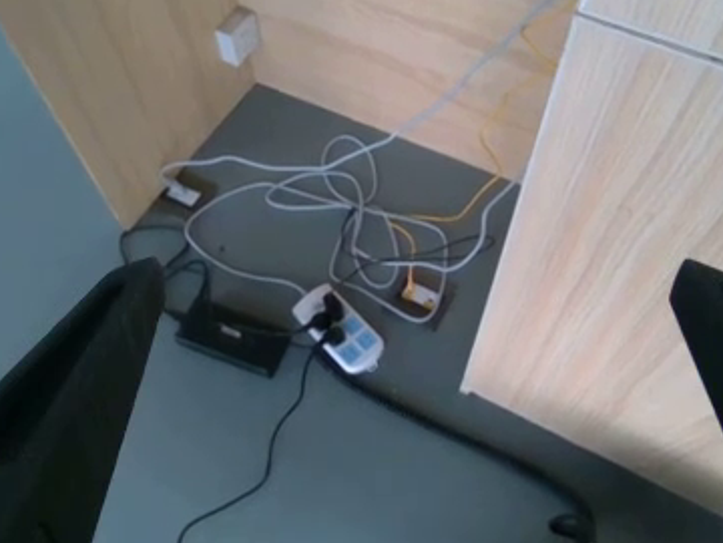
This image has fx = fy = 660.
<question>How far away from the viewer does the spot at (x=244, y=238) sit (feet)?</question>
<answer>~4.0 feet</answer>
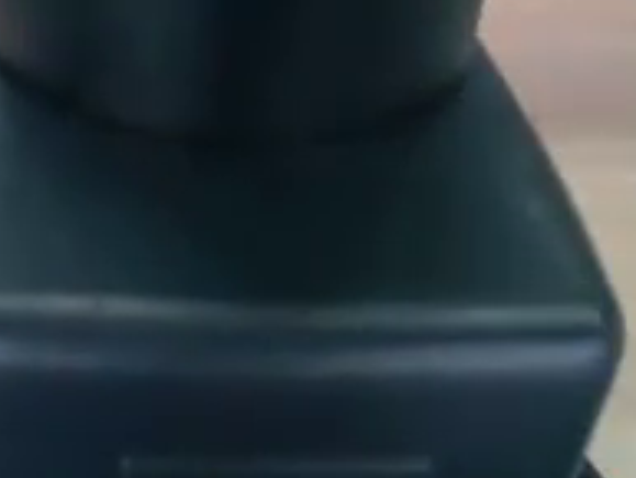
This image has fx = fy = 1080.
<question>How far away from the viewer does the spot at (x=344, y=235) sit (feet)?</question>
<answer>~0.2 feet</answer>
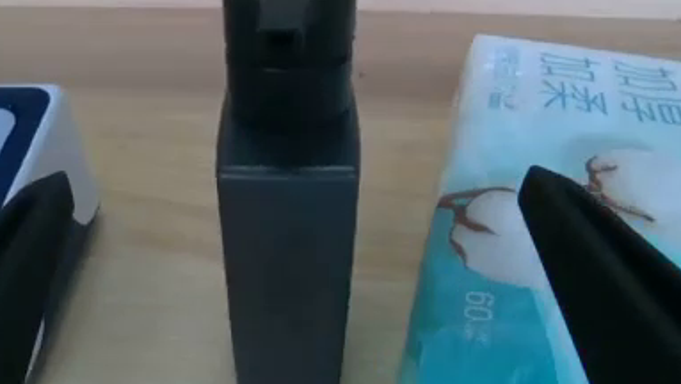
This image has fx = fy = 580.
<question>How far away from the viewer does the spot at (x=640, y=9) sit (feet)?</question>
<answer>~1.4 feet</answer>
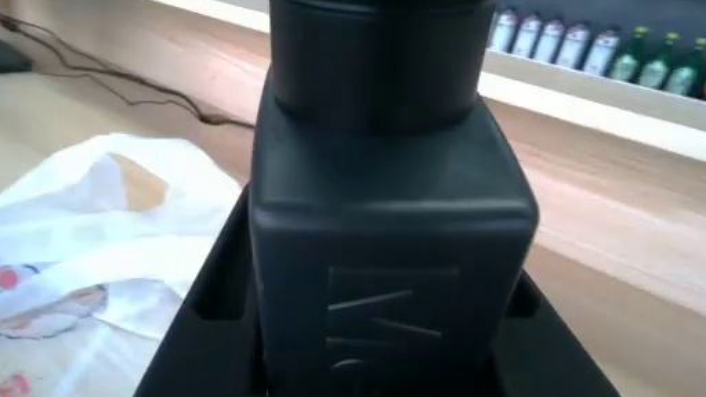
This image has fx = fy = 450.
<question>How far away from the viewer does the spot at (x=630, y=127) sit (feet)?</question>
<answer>~1.0 feet</answer>
